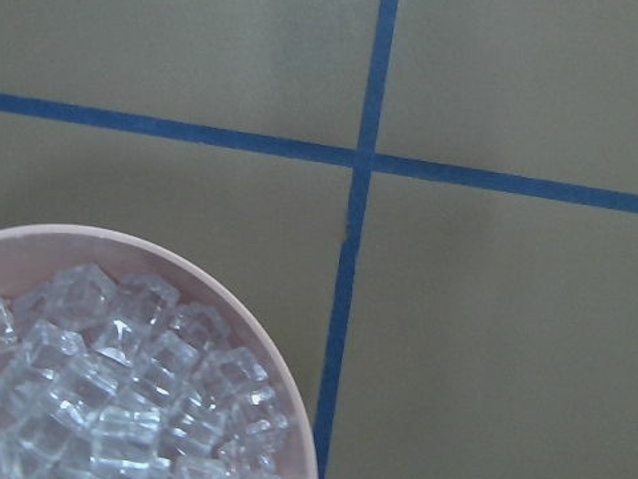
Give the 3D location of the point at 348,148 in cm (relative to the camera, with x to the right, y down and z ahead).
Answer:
(1.6, -5.0, 34.1)

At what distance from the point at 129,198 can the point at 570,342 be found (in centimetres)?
25.2

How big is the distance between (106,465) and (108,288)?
7.9 centimetres

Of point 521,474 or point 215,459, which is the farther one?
point 521,474

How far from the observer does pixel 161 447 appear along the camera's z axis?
10.59 inches

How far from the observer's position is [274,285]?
0.333 meters

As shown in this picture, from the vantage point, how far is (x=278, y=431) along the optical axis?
0.269 meters

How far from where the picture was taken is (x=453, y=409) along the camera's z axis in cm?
33.4

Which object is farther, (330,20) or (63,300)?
(330,20)

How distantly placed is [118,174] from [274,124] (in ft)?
0.295

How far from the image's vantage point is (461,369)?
13.24 inches

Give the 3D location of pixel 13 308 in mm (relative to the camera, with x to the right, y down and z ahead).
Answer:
(-143, 32, 280)

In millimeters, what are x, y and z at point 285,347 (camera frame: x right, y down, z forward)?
(-18, 59, 331)

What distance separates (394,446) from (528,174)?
165mm

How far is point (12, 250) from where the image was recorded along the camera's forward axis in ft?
0.803

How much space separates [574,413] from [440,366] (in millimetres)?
76

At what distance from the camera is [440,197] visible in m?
0.342

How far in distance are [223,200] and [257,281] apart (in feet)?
0.158

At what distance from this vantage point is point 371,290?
336 mm

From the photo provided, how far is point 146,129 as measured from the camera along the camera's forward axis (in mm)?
335

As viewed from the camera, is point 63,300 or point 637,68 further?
point 637,68
